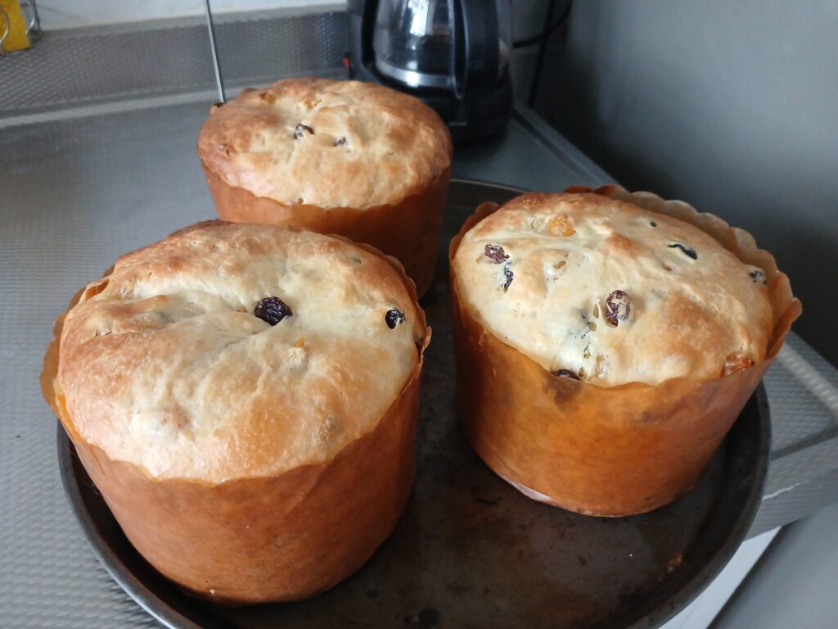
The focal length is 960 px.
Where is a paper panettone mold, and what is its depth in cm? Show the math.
Position in the image: (262, 510)
Endpoints: (114, 510), (409, 493)
Apparent size = √((409 − 114)² + (510 − 493)²) = 295 px
True size ≈ 11.9 cm
Distance from the camera = focal length × true size ÷ apparent size = 960 × 11.9 ÷ 295 = 38.7 cm
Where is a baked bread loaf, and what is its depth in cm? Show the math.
Position in the image: (246, 403)
Endpoints: (166, 238), (334, 584)
Apparent size = √((334 − 166)² + (584 − 238)²) = 385 px
True size ≈ 15.5 cm
Distance from the camera = focal length × true size ÷ apparent size = 960 × 15.5 ÷ 385 = 38.6 cm
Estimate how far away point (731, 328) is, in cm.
41.9
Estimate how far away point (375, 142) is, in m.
0.517
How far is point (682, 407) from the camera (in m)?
0.406
